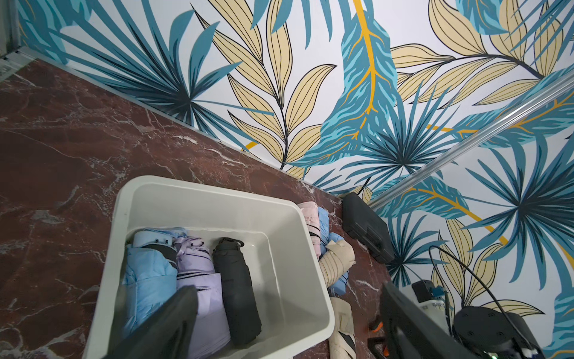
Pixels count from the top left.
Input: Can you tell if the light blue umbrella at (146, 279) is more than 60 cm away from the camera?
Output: No.
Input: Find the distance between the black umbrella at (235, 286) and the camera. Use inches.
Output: 13.5 in.
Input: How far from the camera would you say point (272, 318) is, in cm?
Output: 38.5 cm.
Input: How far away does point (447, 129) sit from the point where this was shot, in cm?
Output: 73.7 cm.
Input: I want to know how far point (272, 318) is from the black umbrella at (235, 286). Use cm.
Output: 10.7 cm.
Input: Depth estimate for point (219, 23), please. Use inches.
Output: 16.6 in.
